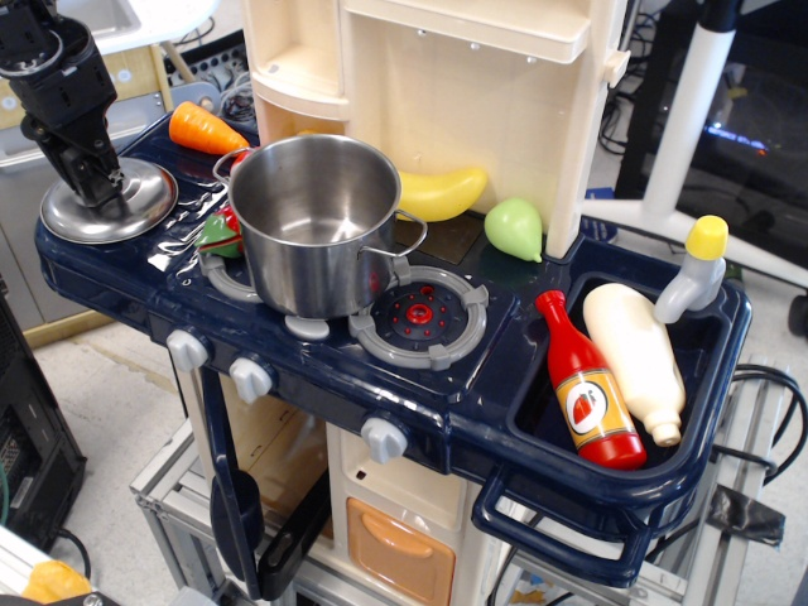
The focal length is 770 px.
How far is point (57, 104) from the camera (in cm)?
45.7
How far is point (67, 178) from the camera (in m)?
0.53
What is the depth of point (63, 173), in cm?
52.5
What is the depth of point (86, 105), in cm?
47.2
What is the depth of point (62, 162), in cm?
51.9
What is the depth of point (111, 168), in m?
0.47
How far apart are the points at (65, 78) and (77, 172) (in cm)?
5.7
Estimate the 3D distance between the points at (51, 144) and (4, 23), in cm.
10.5
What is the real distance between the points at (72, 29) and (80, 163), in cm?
7.8
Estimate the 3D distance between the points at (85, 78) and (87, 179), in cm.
6.2
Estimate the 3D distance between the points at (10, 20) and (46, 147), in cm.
10.6
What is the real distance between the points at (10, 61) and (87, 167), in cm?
7.4
